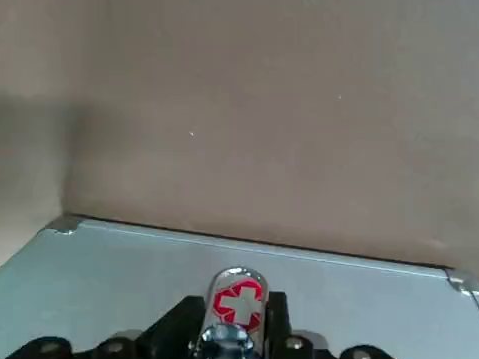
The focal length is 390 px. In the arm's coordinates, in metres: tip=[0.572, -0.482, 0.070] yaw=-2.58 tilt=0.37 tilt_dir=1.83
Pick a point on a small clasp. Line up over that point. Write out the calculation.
Small clasp: pixel (236, 306)
Going straight down, the gripper lands at: (235, 306)
Offset right in the image ≈ 0.000 m
Offset up in the image ≈ -0.004 m
Image right, in the arm's axes = (cos(yaw), sin(yaw)) = (cos(-2.58), sin(-2.58)) = (-0.846, -0.533)
Image up, in the arm's axes = (-sin(yaw), cos(yaw)) = (0.533, -0.846)
Move = offset right × image right + offset up × image up = 0.000 × (-0.846, -0.533) + (-0.004) × (0.533, -0.846) = (-0.002, 0.003) m
Target = tip + move = (0.572, -0.482) + (-0.002, 0.003) = (0.570, -0.479) m
Distance to move = √((-0.002)² + 0.003²) = 0.004 m
Already lined up (within 0.02 m)? 0.004 < 0.02, so yes
